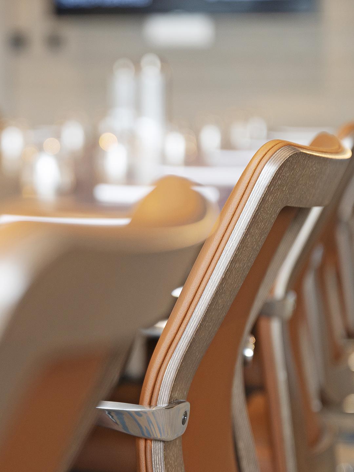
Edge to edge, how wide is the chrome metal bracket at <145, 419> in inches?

1.3 inches

